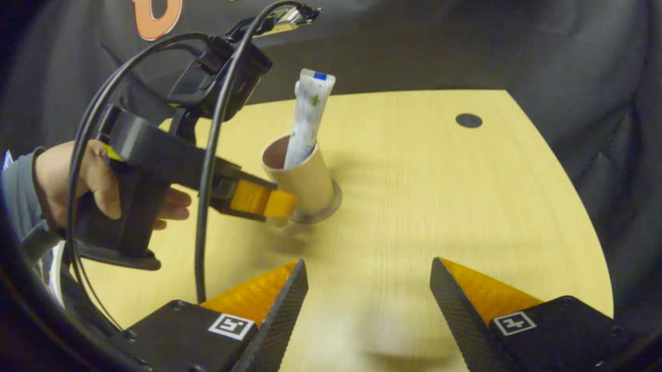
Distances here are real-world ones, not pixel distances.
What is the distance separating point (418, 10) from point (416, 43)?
0.281 ft

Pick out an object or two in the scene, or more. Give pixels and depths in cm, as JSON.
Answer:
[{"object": "cup", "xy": [304, 183], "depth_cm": 29.6}, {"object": "coaster", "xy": [325, 212], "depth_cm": 34.7}]

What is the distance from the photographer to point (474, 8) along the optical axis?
12.02 inches

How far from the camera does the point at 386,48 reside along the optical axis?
450 mm

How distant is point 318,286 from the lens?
0.276m

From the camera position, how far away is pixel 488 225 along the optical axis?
275 mm

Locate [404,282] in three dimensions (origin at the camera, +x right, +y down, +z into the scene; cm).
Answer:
(7.8, 12.6, 25.7)

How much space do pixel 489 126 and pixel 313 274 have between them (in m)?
0.422

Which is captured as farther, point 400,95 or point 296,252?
point 400,95

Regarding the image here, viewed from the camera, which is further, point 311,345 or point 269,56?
point 269,56

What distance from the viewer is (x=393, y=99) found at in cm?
52.9

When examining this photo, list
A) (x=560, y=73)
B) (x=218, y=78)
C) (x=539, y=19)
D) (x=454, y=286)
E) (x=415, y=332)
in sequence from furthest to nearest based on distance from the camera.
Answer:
1. (x=560, y=73)
2. (x=539, y=19)
3. (x=415, y=332)
4. (x=218, y=78)
5. (x=454, y=286)

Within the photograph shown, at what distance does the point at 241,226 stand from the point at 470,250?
0.320 metres

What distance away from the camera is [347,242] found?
31.2cm

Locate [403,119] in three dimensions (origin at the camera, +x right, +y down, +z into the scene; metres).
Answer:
(0.144, -0.150, 0.468)

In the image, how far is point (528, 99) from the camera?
43.7 centimetres

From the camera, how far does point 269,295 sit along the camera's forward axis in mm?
113

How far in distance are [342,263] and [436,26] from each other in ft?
1.679
